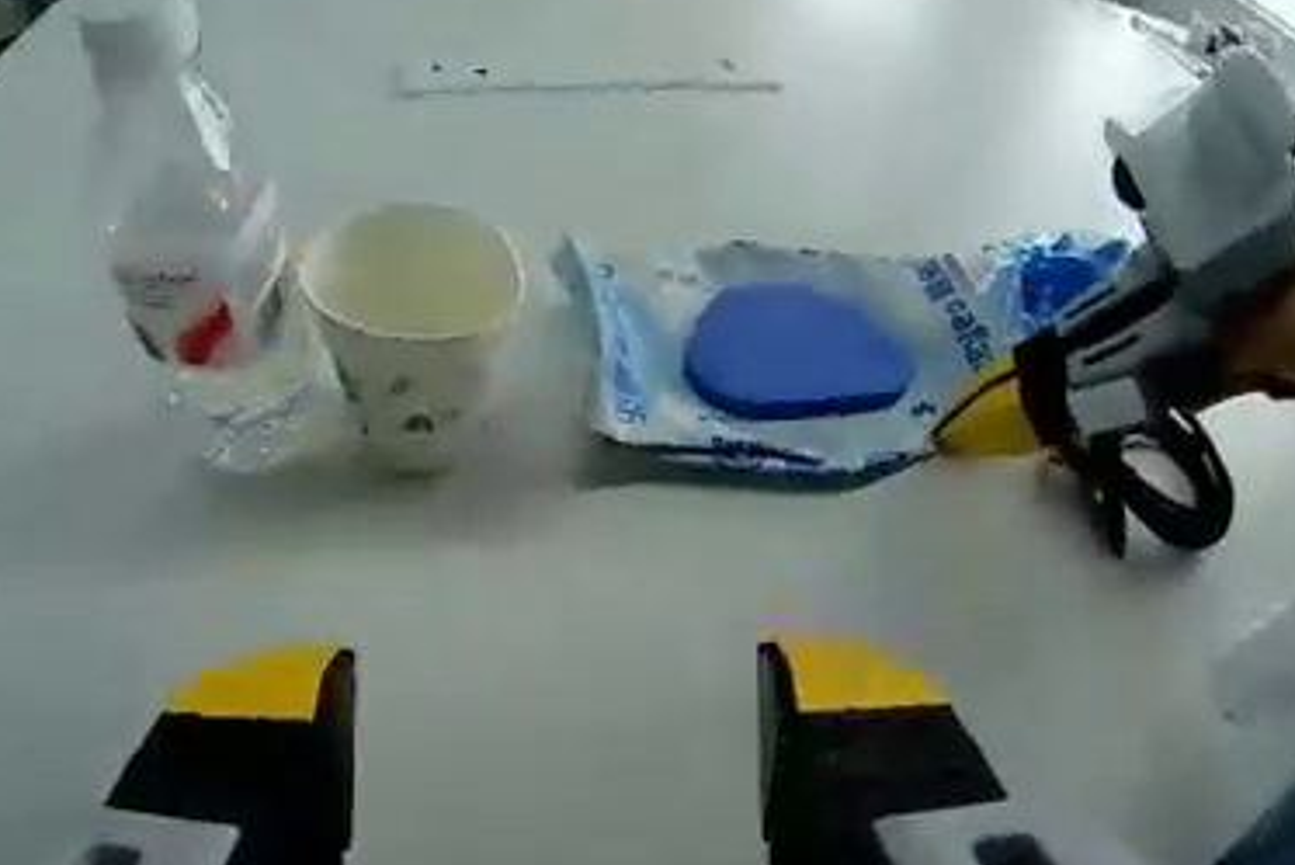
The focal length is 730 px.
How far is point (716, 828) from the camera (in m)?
0.181
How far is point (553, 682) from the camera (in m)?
0.215
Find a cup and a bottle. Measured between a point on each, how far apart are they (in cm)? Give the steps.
Cup: at (414, 286), depth ~ 25.1 cm
Bottle: at (192, 213), depth ~ 18.4 cm
Offset across the image ~ 5.4 cm
Depth offset = 25.1 - 18.4 = 6.7 cm
Distance = sqrt(offset across the image**2 + depth offset**2) = sqrt(5.4**2 + 6.7**2) = 8.6 cm
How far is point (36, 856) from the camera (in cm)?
14.3
